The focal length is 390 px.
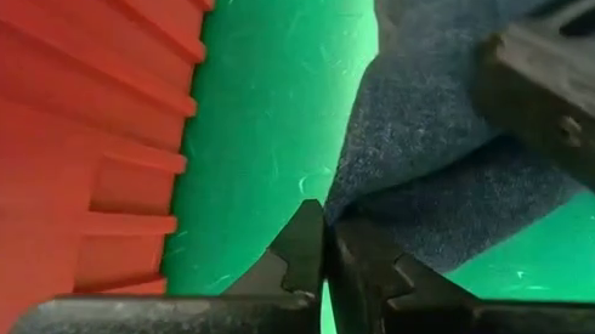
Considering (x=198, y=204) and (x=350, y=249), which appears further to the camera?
(x=198, y=204)

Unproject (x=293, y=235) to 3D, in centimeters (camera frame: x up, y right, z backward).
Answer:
(-1.5, -0.1, -8.5)

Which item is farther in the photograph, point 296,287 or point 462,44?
point 462,44

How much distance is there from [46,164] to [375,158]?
0.111 metres

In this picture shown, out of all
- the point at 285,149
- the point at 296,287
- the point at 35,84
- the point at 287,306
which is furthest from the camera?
the point at 285,149

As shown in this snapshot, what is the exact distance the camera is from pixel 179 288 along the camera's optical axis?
0.673 feet

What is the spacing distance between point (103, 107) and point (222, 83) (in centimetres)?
7.4

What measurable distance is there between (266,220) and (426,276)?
133mm

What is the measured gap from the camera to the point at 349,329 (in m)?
0.084

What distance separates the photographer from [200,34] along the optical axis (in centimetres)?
22.7

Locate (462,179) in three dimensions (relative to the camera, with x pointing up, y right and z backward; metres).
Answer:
(-0.003, 0.046, -0.113)

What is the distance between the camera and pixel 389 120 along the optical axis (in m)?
0.110

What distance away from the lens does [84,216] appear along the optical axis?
0.148m

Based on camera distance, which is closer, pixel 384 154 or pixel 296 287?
pixel 296 287

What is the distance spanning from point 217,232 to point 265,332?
173 mm

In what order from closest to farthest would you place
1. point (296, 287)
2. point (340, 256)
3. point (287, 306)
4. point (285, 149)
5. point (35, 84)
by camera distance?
point (287, 306)
point (296, 287)
point (340, 256)
point (35, 84)
point (285, 149)

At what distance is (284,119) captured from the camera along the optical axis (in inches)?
7.87

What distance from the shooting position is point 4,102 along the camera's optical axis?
11.8 centimetres

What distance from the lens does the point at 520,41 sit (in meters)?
0.079

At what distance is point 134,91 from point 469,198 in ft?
0.466

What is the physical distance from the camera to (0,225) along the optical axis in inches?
4.64

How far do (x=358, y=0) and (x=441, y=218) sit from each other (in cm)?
12.6

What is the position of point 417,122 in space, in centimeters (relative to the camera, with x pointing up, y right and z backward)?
(1.2, 3.2, -10.6)
